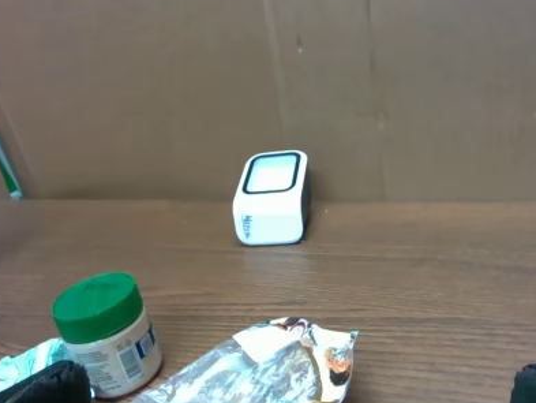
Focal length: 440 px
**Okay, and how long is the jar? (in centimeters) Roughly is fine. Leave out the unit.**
10

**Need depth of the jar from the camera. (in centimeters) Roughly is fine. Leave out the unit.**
33

